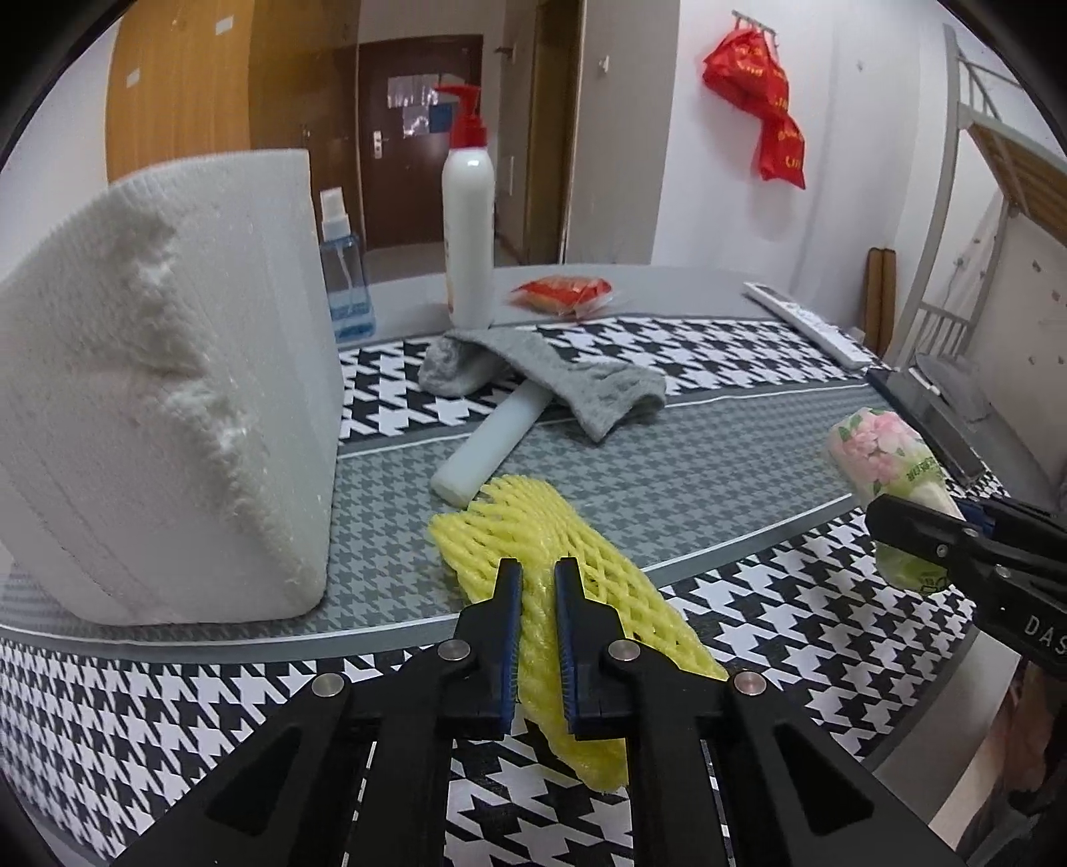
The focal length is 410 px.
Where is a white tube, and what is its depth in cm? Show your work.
Pixel: (498, 435)
Edge pixels: (476, 428), (508, 454)
Size in pixels = √((508 − 476)² + (454 − 428)²) = 41 px
Actual size ≈ 2.1 cm
Distance from the camera = focal length × actual size / size in pixels = 410 × 2.1 / 41 = 21.0 cm
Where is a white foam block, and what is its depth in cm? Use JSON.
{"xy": [198, 371], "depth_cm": 7.2}
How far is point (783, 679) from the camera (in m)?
0.128
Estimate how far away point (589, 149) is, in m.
1.412
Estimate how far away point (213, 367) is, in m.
0.078
